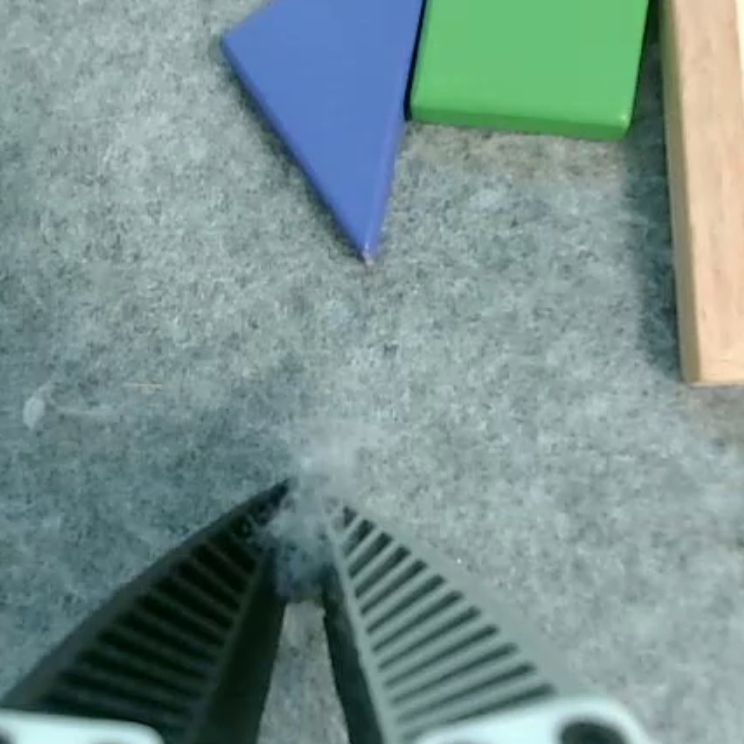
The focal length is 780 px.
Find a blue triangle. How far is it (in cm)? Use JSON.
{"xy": [322, 58], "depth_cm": 13.5}
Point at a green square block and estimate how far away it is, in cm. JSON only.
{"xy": [531, 46], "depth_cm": 12.8}
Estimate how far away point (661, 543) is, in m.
0.123
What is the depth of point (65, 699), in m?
0.084
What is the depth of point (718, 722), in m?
0.120
